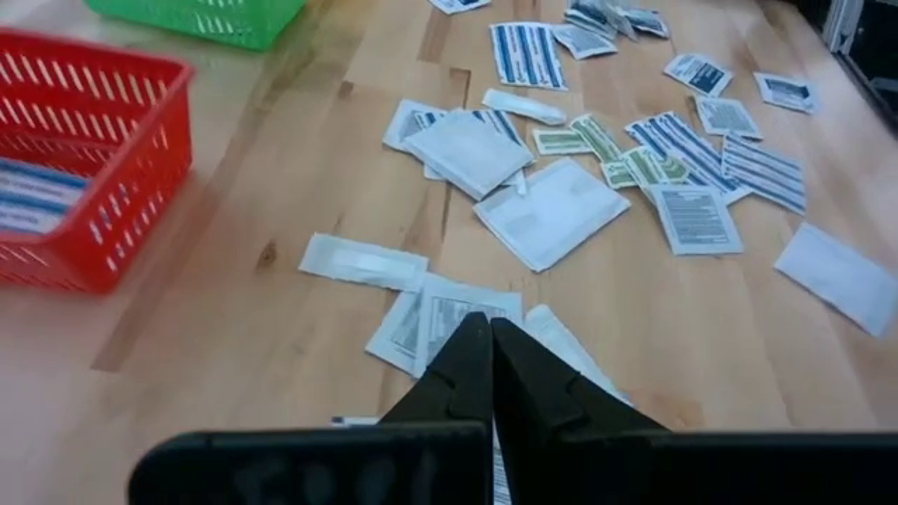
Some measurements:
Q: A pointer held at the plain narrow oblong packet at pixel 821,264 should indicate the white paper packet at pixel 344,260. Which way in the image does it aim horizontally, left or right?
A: left
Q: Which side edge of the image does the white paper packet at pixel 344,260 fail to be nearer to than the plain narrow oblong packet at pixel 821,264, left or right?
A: right
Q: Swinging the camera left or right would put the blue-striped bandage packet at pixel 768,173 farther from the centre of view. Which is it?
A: left
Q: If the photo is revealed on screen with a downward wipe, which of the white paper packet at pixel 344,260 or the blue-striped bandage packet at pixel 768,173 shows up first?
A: the blue-striped bandage packet
